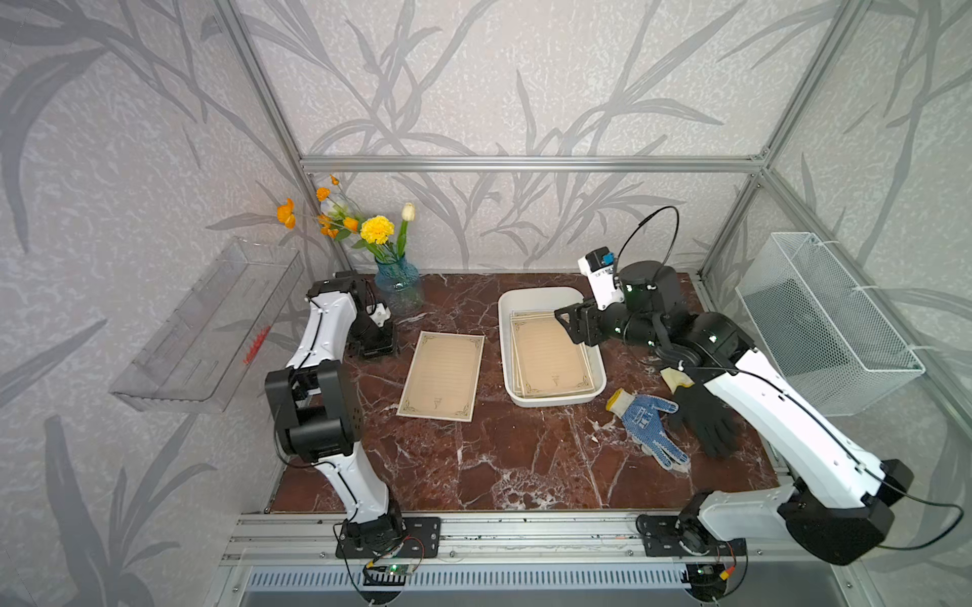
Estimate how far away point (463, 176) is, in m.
1.014
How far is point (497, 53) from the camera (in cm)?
79.4
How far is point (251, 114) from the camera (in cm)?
81.0
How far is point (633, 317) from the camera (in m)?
0.535
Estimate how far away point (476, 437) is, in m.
0.889
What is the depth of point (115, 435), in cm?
54.1
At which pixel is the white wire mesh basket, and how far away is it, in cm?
(855, 364), 59.7 cm
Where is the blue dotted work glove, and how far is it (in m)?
(641, 415), 0.916 m
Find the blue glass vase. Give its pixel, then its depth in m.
(399, 284), 1.045 m
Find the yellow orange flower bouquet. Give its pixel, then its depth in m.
(337, 217), 1.020 m
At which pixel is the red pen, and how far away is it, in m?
(254, 347), 0.667 m
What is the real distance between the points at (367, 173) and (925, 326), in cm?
120.0
